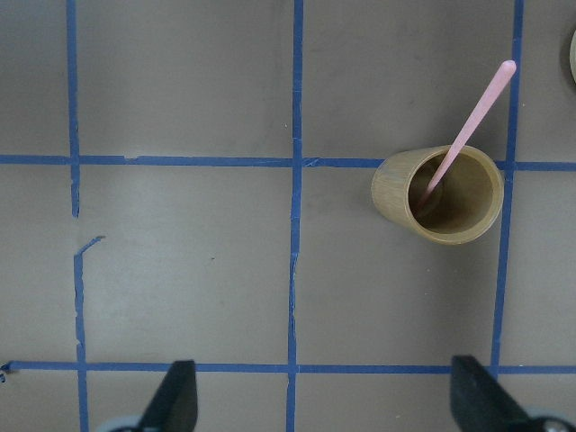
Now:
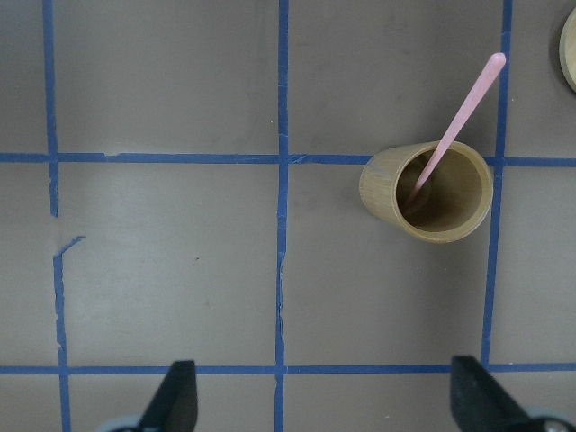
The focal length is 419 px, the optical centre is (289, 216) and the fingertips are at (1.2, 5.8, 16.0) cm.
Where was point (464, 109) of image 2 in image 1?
[475, 114]
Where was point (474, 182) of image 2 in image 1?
[485, 185]
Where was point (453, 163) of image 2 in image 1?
[464, 167]
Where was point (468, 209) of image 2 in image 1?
[479, 211]
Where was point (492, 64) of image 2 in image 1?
[503, 71]
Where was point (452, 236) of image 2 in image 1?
[462, 238]
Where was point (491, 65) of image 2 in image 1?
[502, 72]
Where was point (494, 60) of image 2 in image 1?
[505, 67]
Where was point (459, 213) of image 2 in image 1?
[470, 216]
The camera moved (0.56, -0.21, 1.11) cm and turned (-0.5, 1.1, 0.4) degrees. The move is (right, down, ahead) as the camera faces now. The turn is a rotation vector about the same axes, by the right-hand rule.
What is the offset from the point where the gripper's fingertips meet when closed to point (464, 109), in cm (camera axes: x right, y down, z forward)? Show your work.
In image 1: (475, 114)
Lens distortion: small
With the camera's turn undone = (475, 114) rotated by (0.5, -1.1, -0.4) degrees = (465, 110)
Disparity in x = 465 - 464 = 1 px, too small to triangulate
Depth by eye ~ 28.2 cm
Right of the camera = (x - centre x) * depth / focal length = (464 - 289) * 28.2 / 419 = 11.8 cm
Down from the camera = (y - centre y) * depth / focal length = (109 - 216) * 28.2 / 419 = -7.2 cm
From the fingertips = (right, down, depth) - fingertips = (11.8, -7.2, 28.2) - (1.2, 5.8, 16.0) = (10.6, -13.0, 12.2) cm
Is that point where the fingertips would close? no
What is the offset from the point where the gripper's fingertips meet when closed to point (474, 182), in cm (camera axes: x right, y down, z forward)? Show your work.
In image 1: (485, 185)
Lens distortion: small
With the camera's turn undone = (485, 185) rotated by (0.5, -1.1, -0.4) degrees = (475, 180)
Disparity in y = 180 - 182 = -2 px, too small to triangulate
Depth by eye ~ 35.0 cm
Right of the camera = (x - centre x) * depth / focal length = (474 - 289) * 35.0 / 419 = 15.5 cm
Down from the camera = (y - centre y) * depth / focal length = (182 - 216) * 35.0 / 419 = -2.8 cm
From the fingertips = (right, down, depth) - fingertips = (15.5, -2.8, 35.0) - (1.2, 5.8, 16.0) = (14.3, -8.6, 19.0) cm
Is that point where the fingertips would close? no
